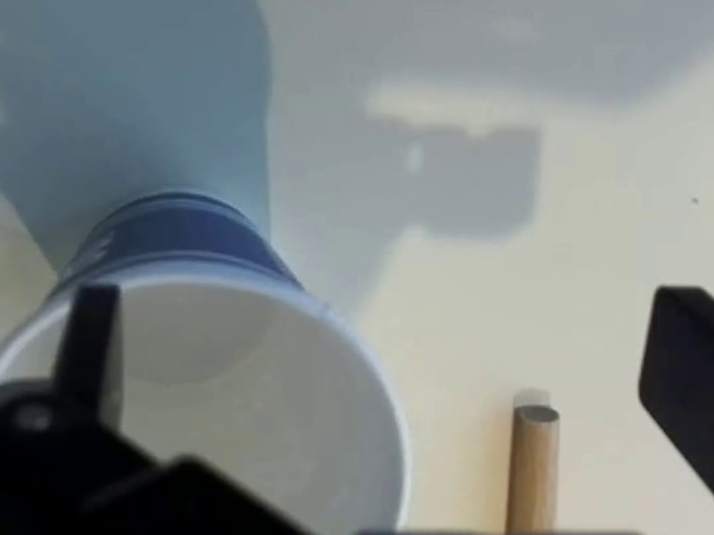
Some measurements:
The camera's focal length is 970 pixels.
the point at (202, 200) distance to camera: 27.9 centimeters
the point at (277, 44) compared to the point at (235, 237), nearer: the point at (235, 237)
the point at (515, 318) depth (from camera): 31.7 centimeters
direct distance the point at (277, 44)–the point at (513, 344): 12.2 centimeters
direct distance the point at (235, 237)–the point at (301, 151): 5.8 centimeters
